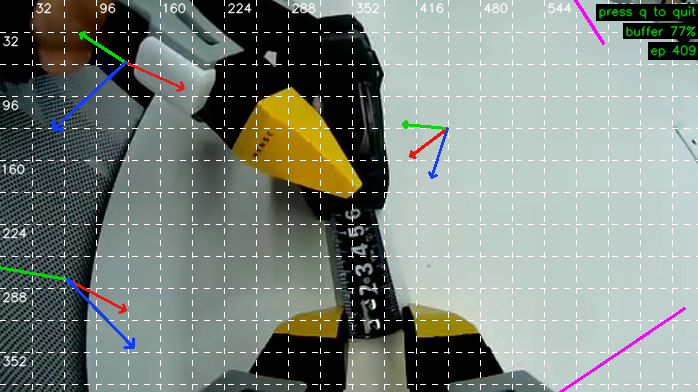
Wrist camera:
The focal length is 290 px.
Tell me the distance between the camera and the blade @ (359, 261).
12.4 centimeters

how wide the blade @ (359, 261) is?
2.3 centimeters

